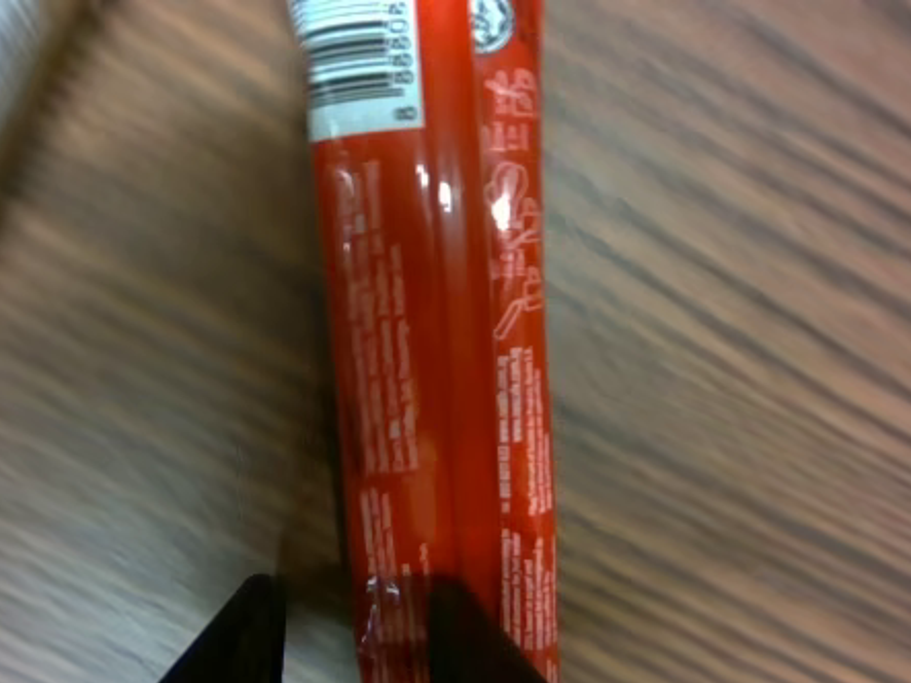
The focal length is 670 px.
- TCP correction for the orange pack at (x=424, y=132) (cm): right 1, up 6
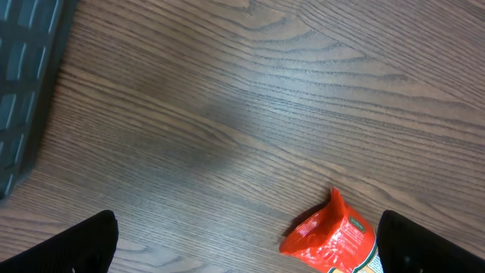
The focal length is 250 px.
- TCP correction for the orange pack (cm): right 9, down 14
